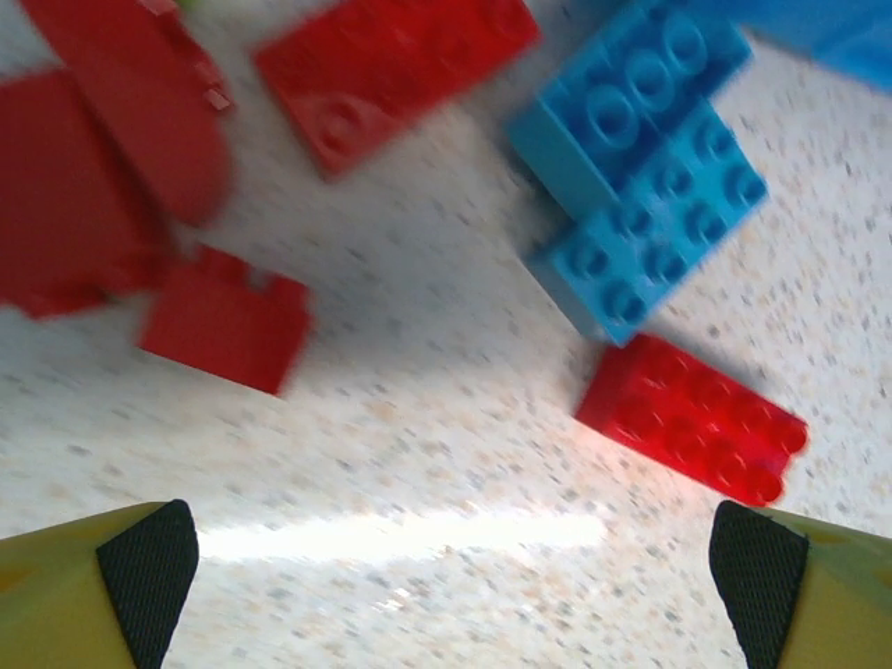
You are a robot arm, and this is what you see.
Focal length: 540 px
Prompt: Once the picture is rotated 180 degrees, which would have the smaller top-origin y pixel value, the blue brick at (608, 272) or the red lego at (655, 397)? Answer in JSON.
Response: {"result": "the red lego"}

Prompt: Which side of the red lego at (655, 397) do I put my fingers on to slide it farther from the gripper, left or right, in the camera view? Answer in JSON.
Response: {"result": "left"}

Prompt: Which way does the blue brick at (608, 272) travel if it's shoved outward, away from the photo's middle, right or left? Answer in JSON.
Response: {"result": "right"}

